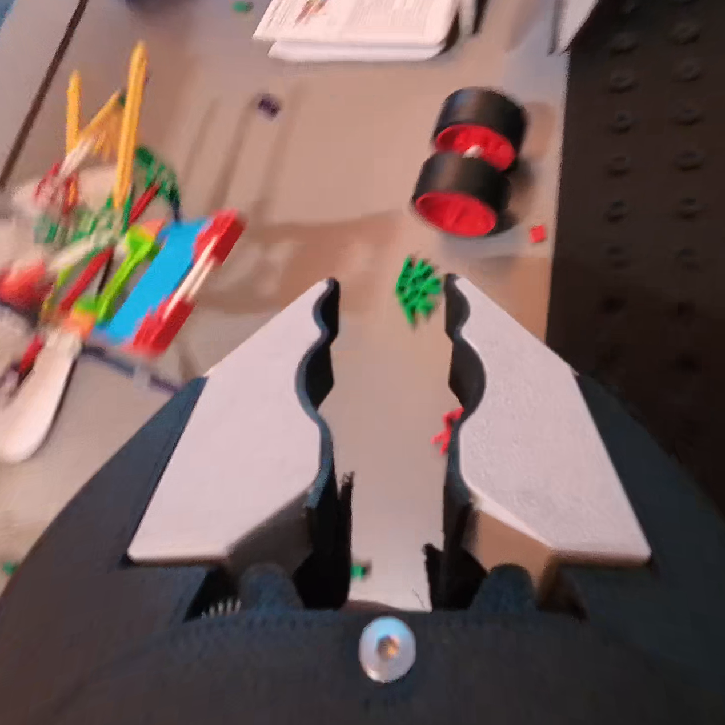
Question: whats closer to the camera the surface at (x=545, y=45) or the surface at (x=350, y=706)
Answer: The surface at (x=350, y=706).

Question: Tell me the depth offset from the surface at (x=655, y=60) to the surface at (x=85, y=263). I need it in cm.
Answer: 8.3 cm.

Question: Which would the camera see as farther away: the surface at (x=11, y=353) or the surface at (x=375, y=519)?
Answer: The surface at (x=11, y=353).

Question: Determine the distance from the surface at (x=545, y=45) to the surface at (x=655, y=60). I need it in cm.
Answer: 6.9 cm.

Question: How far are the surface at (x=350, y=706) and the surface at (x=267, y=225) from each other (cm)?
Answer: 27.2 cm.

Question: How far does the camera sit from the surface at (x=267, y=225) (cm)?
Answer: 28.6 cm.

